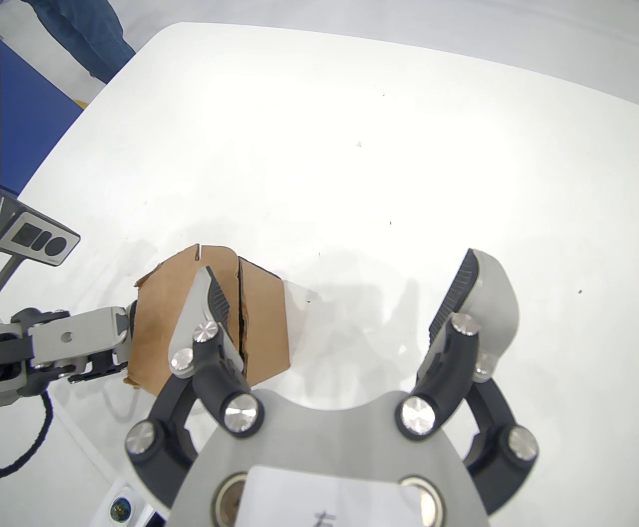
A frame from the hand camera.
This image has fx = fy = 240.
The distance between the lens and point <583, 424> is 16.4cm.
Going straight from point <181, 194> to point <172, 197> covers 1.4cm.
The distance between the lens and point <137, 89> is 39.7cm.
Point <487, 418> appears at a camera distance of 7.3cm.
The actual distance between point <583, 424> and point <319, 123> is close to 37.9cm.
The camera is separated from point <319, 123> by 30.0cm.
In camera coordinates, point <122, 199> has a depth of 31.0cm.
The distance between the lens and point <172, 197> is 29.7cm.
